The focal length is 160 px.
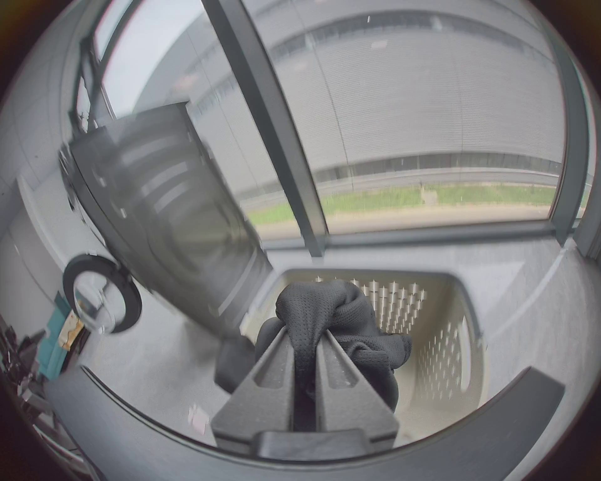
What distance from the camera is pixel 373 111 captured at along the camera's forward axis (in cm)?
42.5

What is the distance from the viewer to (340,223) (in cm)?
82.2

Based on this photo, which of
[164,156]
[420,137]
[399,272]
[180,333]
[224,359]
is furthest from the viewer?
[180,333]

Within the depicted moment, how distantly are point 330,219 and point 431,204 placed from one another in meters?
0.49

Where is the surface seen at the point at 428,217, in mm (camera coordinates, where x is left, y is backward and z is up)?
(-586, -625, 104)

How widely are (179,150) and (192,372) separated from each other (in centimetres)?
87.4

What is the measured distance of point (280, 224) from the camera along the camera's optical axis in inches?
37.02

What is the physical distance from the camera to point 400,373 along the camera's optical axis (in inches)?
13.38

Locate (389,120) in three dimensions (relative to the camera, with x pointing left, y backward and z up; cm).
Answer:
(-30.0, -42.8, 40.3)

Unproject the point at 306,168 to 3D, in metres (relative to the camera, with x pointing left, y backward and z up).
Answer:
(-0.021, -0.638, 0.294)

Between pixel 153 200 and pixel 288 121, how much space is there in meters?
0.51

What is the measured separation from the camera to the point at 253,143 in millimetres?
638

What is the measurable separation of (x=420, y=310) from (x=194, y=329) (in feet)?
3.23

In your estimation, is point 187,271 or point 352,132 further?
point 352,132

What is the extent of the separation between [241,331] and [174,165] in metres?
0.44

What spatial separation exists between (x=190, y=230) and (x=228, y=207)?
0.525 feet

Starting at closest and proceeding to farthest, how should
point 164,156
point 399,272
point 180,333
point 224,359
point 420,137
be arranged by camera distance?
1. point 224,359
2. point 399,272
3. point 164,156
4. point 420,137
5. point 180,333

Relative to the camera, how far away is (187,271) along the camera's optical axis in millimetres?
376

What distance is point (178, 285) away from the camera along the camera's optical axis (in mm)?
348

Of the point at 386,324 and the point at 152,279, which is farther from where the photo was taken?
the point at 386,324

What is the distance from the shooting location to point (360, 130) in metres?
0.49

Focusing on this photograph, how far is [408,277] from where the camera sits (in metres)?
0.26

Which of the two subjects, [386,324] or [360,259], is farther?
[360,259]
